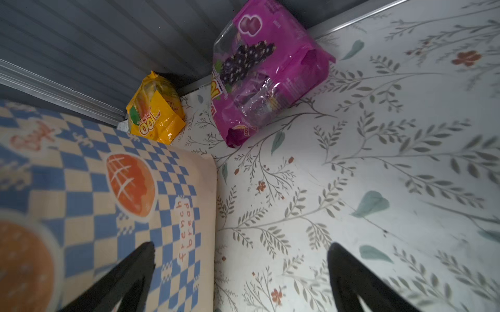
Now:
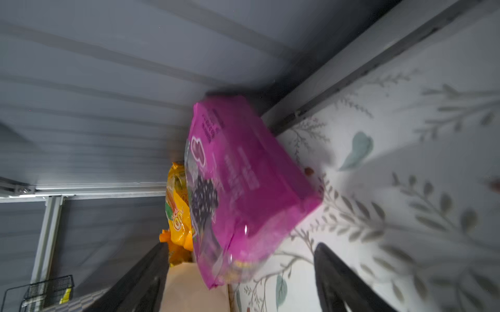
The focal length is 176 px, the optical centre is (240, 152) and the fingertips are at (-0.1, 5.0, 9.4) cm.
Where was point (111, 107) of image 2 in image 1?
out of view
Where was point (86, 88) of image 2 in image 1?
out of view
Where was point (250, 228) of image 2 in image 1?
[306, 57]
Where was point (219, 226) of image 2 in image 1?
[275, 60]
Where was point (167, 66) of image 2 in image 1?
out of view
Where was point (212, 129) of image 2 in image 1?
[276, 7]
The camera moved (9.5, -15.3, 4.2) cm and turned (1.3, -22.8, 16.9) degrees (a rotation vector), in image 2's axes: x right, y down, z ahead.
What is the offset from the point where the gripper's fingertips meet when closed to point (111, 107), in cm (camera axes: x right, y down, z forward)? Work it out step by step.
In image 1: out of view, so can't triangulate
Depth: about 19.5 cm
Right of the camera: about -14.3 cm
Down from the camera: about -4.7 cm
From the fingertips = (right, down, depth) - fingertips = (-14.3, -4.7, 19.5) - (-0.1, 5.0, 9.4) = (-14.2, -9.7, 10.1) cm
Between the fingers? no
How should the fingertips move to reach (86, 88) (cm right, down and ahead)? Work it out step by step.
In image 1: out of view, so can't triangulate
Depth: about 16.3 cm
Right of the camera: about -14.3 cm
Down from the camera: about -5.6 cm
From the fingertips = (right, down, depth) - fingertips = (-14.3, -5.6, 16.3) - (-0.1, 5.0, 9.4) = (-14.2, -10.6, 6.9) cm
Between the fingers? no
